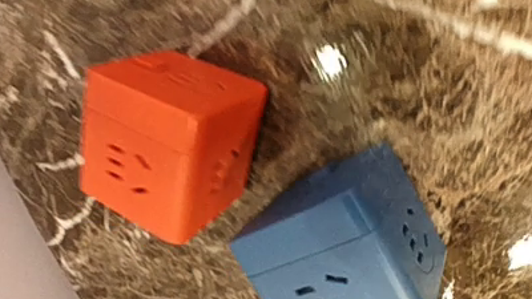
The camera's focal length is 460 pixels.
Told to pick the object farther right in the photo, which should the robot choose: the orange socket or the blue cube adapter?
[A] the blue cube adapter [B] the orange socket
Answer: A
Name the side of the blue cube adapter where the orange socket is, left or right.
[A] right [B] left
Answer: B
